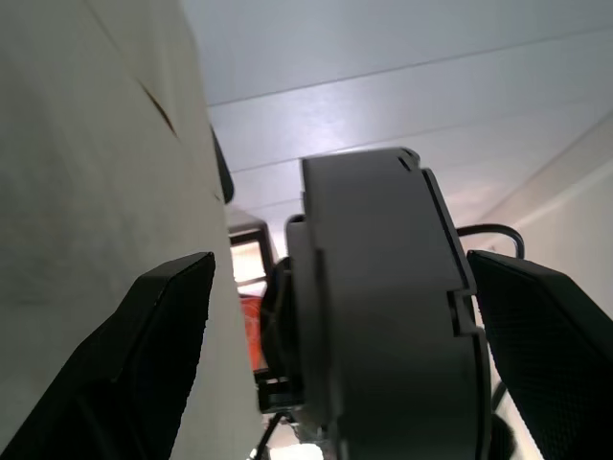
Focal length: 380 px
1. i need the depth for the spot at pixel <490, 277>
84 mm
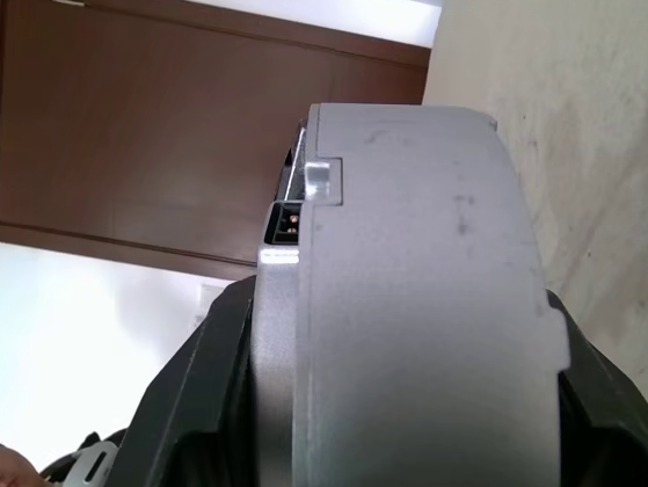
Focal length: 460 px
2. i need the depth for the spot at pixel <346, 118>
80 mm
